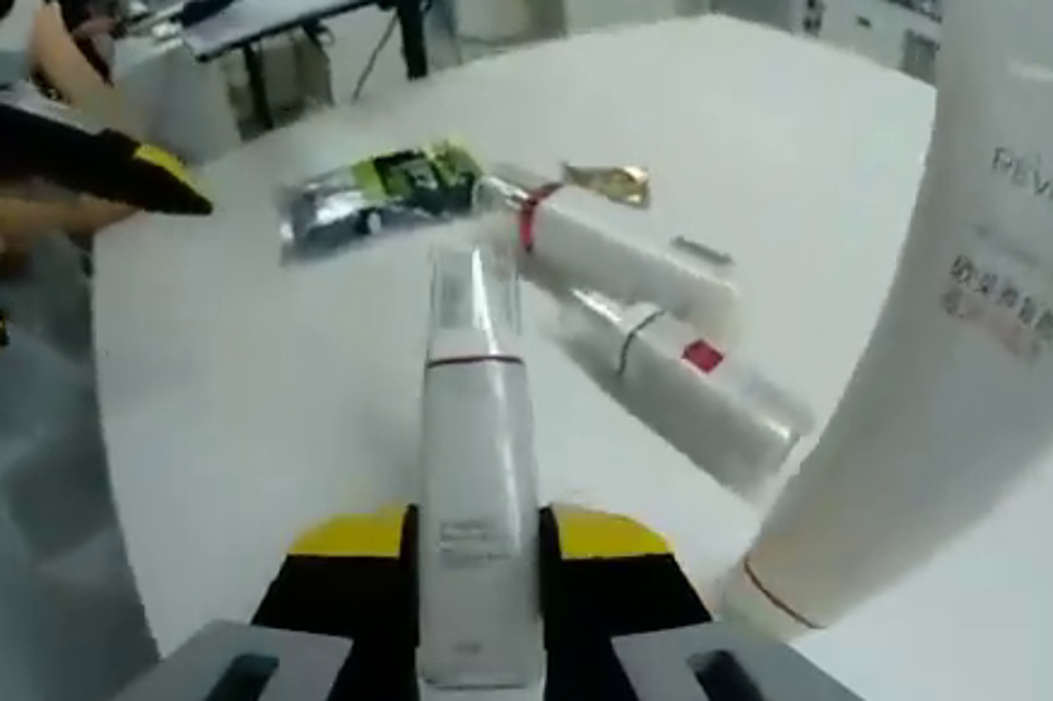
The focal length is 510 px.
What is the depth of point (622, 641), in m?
0.059
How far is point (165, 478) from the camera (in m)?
0.199
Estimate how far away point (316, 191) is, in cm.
38.8
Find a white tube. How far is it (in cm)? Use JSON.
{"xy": [478, 535], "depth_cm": 10.2}
